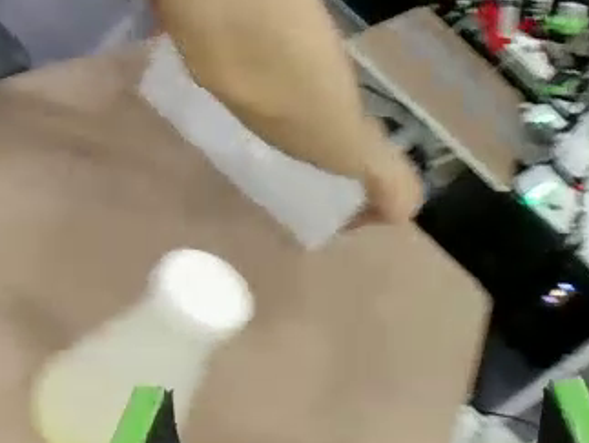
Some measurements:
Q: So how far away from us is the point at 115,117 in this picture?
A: The camera is 69.8 centimetres from the point at 115,117.
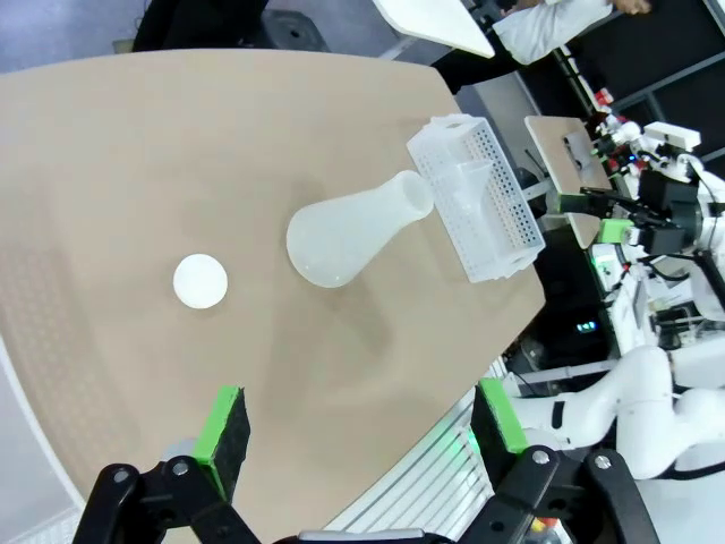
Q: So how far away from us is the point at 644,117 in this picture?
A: The camera is 317.1 centimetres from the point at 644,117.
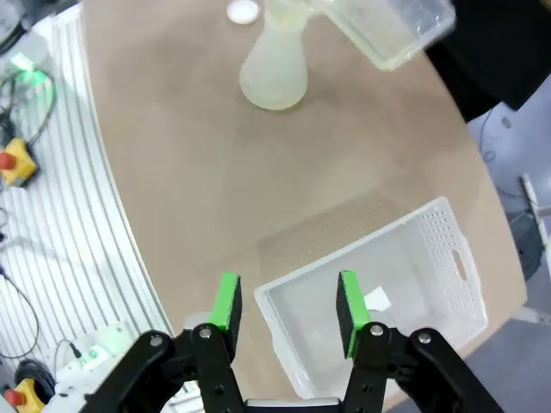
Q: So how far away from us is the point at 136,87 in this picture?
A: The camera is 43.5 centimetres from the point at 136,87.
